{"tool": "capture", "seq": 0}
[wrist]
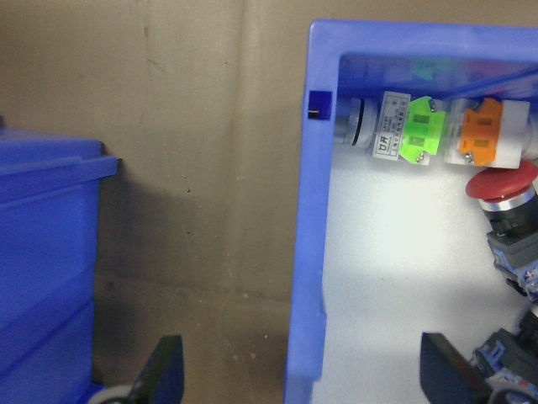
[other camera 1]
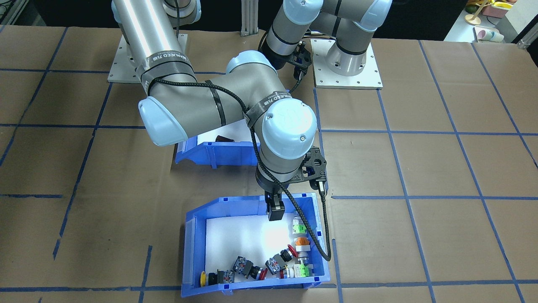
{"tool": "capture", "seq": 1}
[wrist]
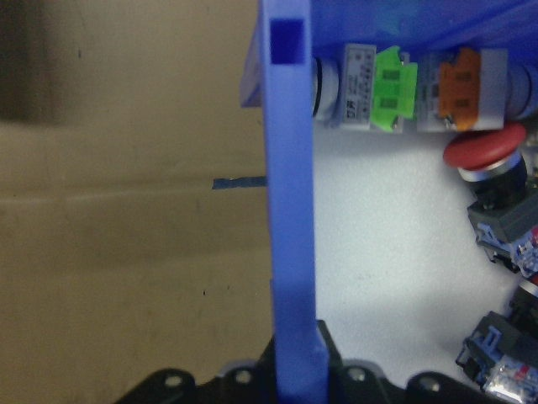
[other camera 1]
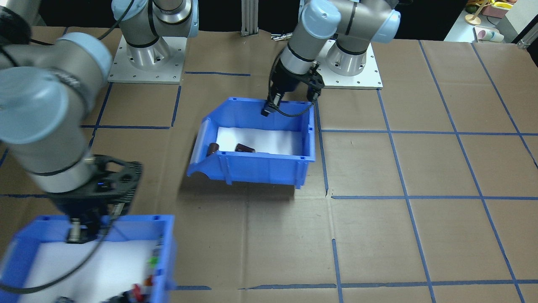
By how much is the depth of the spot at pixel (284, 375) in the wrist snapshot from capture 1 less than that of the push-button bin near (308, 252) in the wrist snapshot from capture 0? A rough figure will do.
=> 0.05 m
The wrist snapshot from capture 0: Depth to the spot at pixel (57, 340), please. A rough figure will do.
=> 0.26 m
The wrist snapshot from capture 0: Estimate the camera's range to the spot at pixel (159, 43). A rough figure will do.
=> 0.27 m
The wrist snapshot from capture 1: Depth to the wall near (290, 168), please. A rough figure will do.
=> 0.10 m
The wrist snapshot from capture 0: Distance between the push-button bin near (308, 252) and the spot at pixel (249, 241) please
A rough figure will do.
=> 0.14 m
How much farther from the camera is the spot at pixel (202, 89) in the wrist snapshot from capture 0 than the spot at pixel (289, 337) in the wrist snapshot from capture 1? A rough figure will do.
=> 0.17 m
